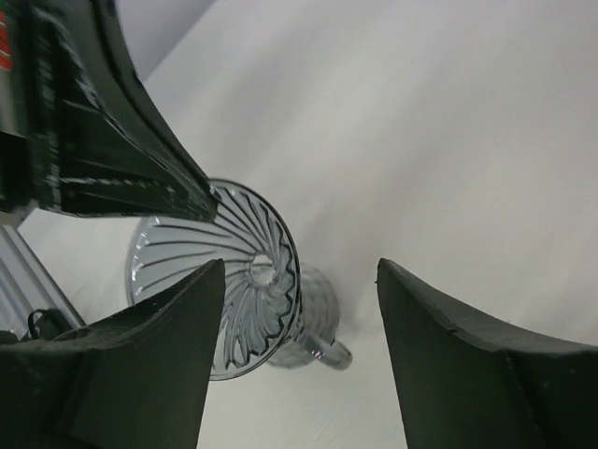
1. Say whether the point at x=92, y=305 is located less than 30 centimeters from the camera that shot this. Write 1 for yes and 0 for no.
0
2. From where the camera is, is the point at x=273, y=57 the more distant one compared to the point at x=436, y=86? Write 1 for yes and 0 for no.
1
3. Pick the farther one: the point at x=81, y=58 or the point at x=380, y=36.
the point at x=380, y=36
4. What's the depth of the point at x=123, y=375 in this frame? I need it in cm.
6.6 centimeters
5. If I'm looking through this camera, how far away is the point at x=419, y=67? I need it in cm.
44.7 centimeters
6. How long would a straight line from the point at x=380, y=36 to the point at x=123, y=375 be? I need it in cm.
51.0 centimeters
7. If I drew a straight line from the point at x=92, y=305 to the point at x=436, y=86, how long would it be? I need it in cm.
51.1 centimeters
